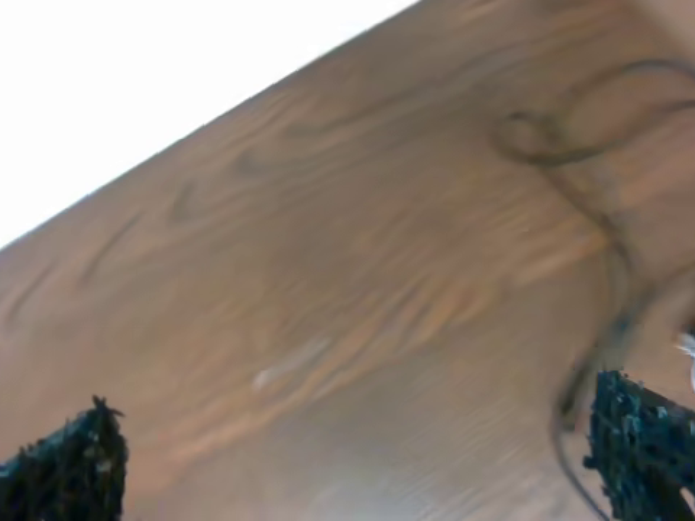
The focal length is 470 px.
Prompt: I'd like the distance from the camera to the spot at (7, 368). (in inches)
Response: 21.3 in

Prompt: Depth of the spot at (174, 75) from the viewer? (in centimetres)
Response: 49.2 cm

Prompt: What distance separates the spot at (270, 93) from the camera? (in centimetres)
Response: 56.3 cm

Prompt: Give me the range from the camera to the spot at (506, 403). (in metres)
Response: 0.427 m

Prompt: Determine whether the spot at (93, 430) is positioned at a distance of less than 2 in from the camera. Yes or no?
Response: no

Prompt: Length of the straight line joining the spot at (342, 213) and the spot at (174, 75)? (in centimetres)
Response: 23.0 cm

